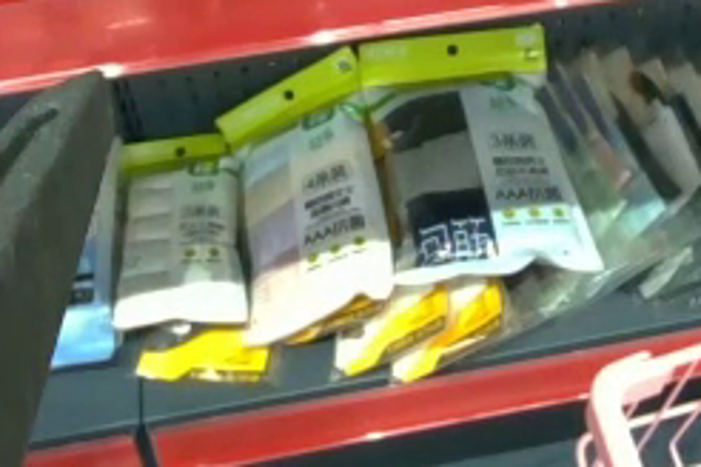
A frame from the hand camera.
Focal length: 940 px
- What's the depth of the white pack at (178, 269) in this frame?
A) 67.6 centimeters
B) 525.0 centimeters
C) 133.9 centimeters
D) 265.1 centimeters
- A
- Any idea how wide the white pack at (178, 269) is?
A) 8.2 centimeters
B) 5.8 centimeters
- A
